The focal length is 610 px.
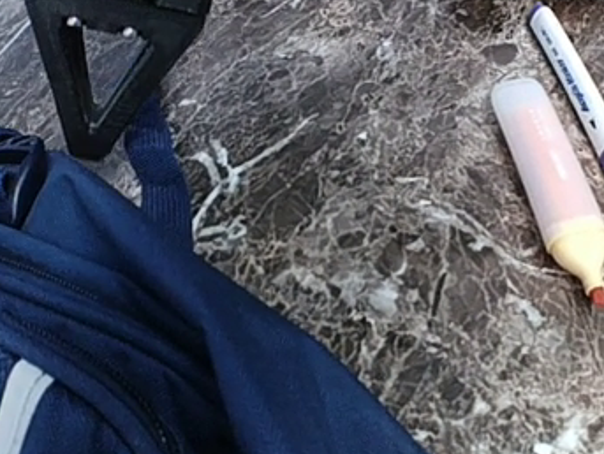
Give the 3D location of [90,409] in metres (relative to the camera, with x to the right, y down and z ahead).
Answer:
(-0.048, 0.042, 0.128)

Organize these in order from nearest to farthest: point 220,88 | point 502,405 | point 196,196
point 502,405
point 196,196
point 220,88

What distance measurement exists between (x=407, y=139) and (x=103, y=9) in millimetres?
132

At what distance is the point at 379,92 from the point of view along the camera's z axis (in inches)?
10.51

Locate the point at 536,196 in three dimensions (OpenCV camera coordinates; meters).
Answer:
(0.084, -0.011, 0.206)

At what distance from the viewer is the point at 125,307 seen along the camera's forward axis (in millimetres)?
162

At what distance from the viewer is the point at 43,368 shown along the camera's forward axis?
128 mm

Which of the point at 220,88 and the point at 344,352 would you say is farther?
the point at 220,88

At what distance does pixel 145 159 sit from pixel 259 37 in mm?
97

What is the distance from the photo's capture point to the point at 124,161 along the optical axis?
11.10 inches

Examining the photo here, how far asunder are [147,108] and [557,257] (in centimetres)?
19.0

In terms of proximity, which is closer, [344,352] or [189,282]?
[189,282]

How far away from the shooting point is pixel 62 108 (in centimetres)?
21.9

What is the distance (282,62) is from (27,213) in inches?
6.08

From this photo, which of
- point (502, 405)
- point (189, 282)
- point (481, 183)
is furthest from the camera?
point (481, 183)

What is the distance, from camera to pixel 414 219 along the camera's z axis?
0.741 feet

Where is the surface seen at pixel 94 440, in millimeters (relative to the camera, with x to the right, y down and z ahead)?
(-47, 48, 125)

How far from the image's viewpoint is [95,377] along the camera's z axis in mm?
132

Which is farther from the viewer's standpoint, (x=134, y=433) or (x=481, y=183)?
(x=481, y=183)

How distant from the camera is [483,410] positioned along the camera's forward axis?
180 mm

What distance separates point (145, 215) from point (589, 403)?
150mm

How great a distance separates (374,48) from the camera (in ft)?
0.932

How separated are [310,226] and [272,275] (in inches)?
0.98
